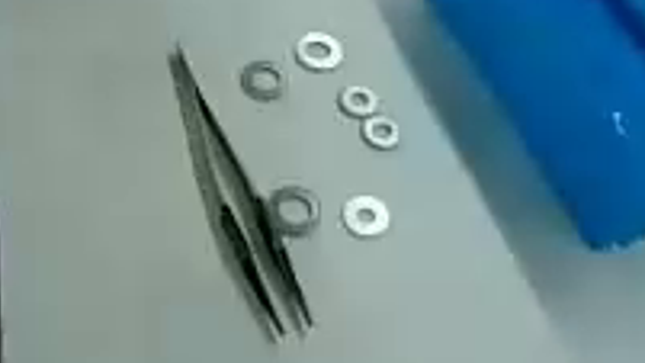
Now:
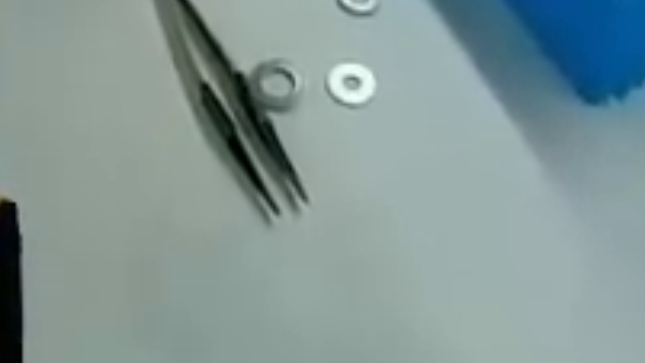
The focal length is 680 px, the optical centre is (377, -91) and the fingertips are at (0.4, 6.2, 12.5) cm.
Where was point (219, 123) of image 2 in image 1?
[235, 244]
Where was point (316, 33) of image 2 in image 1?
[336, 163]
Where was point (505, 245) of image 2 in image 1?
out of view
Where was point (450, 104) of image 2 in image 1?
[462, 243]
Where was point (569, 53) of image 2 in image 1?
[583, 201]
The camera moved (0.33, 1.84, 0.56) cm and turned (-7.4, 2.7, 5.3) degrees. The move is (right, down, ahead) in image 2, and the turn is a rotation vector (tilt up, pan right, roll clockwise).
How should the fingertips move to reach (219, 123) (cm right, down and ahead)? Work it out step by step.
In image 1: (235, 244)
Lens distortion: too large to triangulate
Estimated depth ~ 20.1 cm
Right of the camera ~ -4.9 cm
Down from the camera ~ 6.7 cm
Offset = (right, down, depth) - fingertips = (-4.9, 6.7, 20.1) - (0.4, 6.2, 12.5) = (-5.3, 0.5, 7.6) cm
If I closed now, would that point be between the fingertips? no
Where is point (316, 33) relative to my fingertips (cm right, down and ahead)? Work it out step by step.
In image 1: (336, 163)
Lens distortion: too large to triangulate
Estimated depth ~ 23.5 cm
Right of the camera = (x - centre x) * depth / focal length = (316 - 377) * 23.5 / 680 = -2.1 cm
Down from the camera = (y - centre y) * depth / focal length = (33 - (-91)) * 23.5 / 680 = 4.3 cm
Offset = (right, down, depth) - fingertips = (-2.1, 4.3, 23.5) - (0.4, 6.2, 12.5) = (-2.5, -1.9, 11.0) cm
If I closed now, would that point be between the fingertips? no
